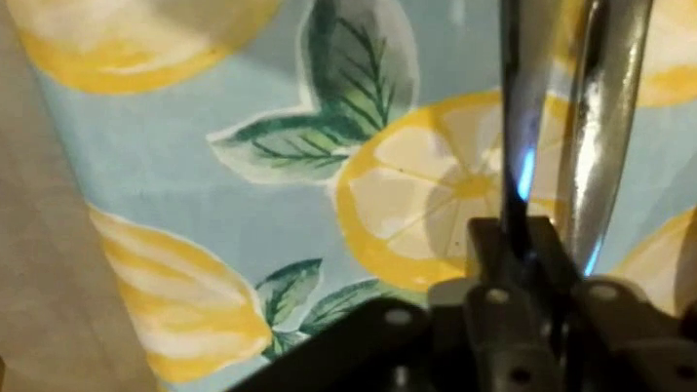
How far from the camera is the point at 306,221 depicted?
204mm

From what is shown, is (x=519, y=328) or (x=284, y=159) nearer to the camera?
(x=519, y=328)

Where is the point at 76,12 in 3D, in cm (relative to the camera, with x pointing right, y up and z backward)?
(-5.9, 4.0, -15.7)

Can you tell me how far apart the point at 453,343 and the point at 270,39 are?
8.4 cm

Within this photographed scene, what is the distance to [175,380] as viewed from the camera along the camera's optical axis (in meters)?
0.24

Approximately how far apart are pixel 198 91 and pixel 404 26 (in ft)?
0.17

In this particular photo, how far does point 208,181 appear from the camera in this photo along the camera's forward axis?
19.0 cm

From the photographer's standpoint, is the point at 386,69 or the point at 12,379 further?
the point at 12,379

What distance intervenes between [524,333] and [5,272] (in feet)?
4.01

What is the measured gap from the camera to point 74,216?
1.14 m

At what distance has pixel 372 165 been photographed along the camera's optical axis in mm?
194

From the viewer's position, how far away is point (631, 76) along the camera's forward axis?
0.584 feet

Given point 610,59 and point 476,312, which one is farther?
point 610,59

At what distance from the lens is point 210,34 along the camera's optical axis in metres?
0.16

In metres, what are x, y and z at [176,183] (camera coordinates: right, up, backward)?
(-0.045, 0.003, -0.189)

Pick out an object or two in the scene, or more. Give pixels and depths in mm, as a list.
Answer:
- spoon (528, 50): 136 mm

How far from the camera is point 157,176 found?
7.36 inches

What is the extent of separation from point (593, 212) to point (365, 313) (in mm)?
106
